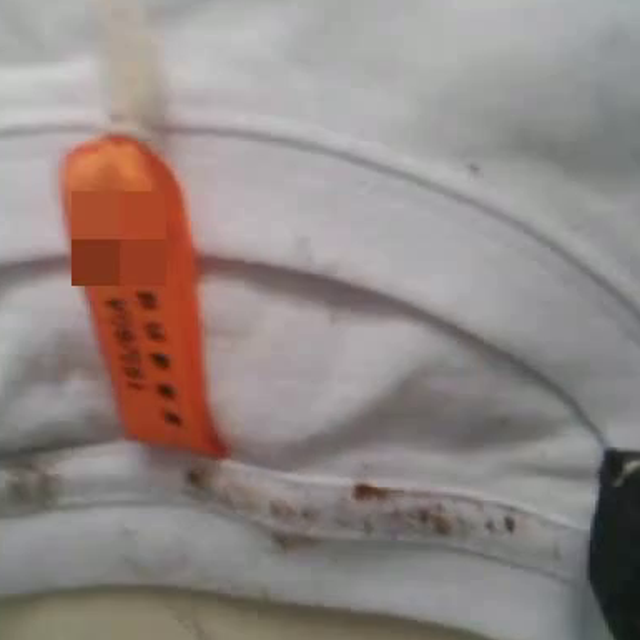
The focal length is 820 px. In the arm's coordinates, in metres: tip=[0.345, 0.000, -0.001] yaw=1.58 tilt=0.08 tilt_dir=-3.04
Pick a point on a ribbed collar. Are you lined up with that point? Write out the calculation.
Ribbed collar: at (286, 511)
Where the gripper would land: (278, 471)
Gap right in the picture ≈ 0.001 m
Gap up in the picture ≈ -0.007 m
Picture right, in the arm's axes = (cos(yaw), sin(yaw)) = (cos(1.58), sin(1.58)) = (-0.009, 1.000)
Picture up, in the arm's axes = (-sin(yaw), cos(yaw)) = (-1.000, -0.009)
Move = gap right × picture right + gap up × picture up = 0.001 × (-0.009, 1.000) + (-0.007) × (-1.000, -0.009) = (0.007, 0.001) m
Goal = tip + move = (0.345, 0.000) + (0.007, 0.001) = (0.352, 0.001) m
Length of the move = √(0.007² + 0.001²) = 0.007 m
Lined up (within 0.02 m)? 0.007 < 0.02, so yes
